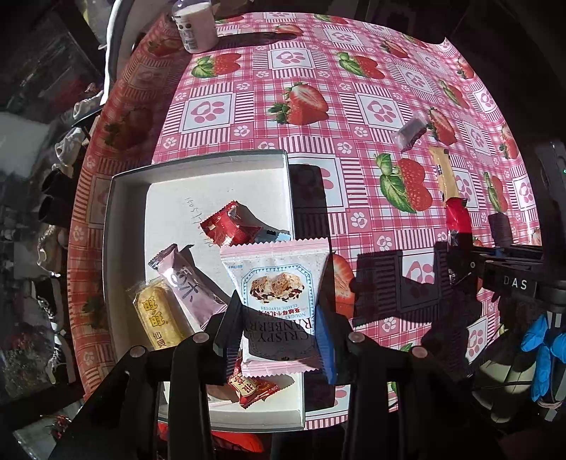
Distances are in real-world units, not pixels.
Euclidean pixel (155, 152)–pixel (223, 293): 0.21 meters
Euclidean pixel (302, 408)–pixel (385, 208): 0.25 meters
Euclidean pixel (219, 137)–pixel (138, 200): 0.13 meters
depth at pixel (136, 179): 0.22 meters
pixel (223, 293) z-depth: 0.22 meters
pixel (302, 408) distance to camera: 0.18 meters
